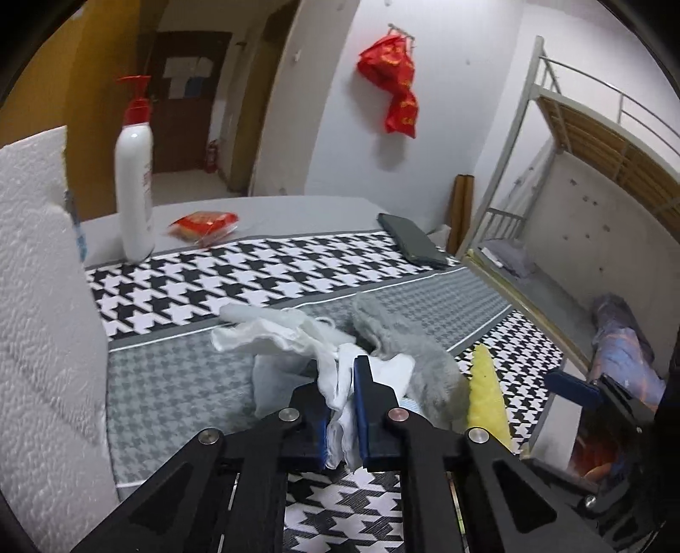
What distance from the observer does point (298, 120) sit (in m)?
1.221

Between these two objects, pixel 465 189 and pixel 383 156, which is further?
pixel 465 189

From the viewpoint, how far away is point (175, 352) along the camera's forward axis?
16.3cm

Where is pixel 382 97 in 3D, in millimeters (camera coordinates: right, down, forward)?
(219, -1077, 1108)

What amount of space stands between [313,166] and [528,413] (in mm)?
1327

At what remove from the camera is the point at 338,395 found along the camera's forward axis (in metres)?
0.095

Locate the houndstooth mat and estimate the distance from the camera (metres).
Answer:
(178, 289), 0.211 metres

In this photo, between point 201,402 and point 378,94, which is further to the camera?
point 378,94

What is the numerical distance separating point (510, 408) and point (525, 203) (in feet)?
7.186

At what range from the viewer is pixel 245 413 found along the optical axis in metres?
0.147

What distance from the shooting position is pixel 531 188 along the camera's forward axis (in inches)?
62.72

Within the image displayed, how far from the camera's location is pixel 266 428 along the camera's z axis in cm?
7.2

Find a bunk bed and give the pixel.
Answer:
(589, 139)

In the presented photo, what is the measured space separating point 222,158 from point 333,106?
2266 millimetres

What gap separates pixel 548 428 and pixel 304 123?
1.521m

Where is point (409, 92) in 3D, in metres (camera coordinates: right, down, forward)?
(0.363, -1.102, 1.065)

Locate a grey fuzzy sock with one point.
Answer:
[407, 348]

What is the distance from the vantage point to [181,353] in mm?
164

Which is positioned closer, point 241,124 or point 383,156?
point 383,156

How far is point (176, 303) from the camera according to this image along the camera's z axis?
0.199 metres

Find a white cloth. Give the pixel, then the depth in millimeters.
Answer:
(340, 383), 101 millimeters

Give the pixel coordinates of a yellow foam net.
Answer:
(485, 395)
